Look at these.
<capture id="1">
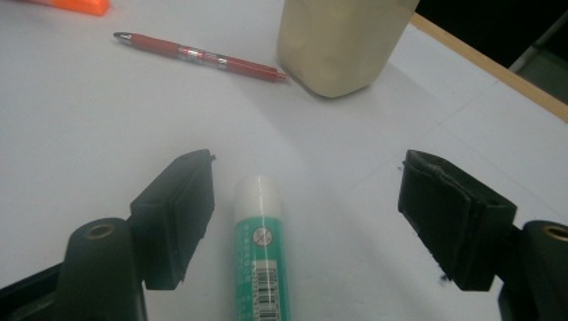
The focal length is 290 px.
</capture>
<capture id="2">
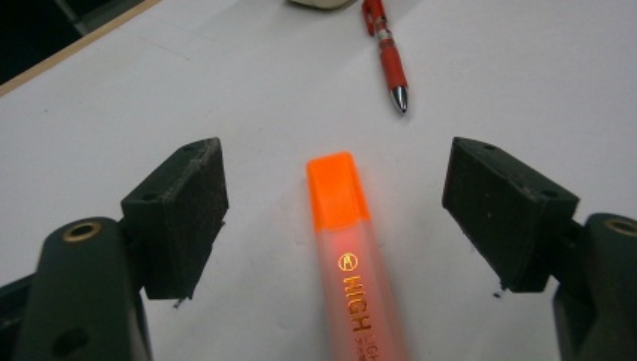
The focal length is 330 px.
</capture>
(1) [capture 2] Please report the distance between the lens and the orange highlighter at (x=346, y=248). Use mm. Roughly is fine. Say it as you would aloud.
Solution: one hundred twenty-five millimetres
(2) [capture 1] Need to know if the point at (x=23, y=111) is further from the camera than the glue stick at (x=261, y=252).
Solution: yes
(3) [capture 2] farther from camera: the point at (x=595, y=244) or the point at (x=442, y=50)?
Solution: the point at (x=442, y=50)
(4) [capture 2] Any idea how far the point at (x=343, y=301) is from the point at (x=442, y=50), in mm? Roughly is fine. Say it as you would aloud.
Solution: one hundred seventy-two millimetres
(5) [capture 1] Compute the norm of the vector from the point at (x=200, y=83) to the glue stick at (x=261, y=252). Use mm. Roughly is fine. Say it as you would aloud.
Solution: one hundred fifty-six millimetres
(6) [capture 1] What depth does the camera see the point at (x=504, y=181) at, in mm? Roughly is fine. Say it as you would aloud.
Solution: two hundred thirty-five millimetres
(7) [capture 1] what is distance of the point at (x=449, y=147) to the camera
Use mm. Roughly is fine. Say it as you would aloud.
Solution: two hundred forty-seven millimetres
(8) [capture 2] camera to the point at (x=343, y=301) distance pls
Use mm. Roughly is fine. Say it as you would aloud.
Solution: one hundred thirteen millimetres
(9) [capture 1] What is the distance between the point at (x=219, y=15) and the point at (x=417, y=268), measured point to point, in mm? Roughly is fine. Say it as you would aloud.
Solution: two hundred ninety-five millimetres
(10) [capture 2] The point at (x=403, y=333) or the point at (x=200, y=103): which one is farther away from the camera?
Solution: the point at (x=200, y=103)
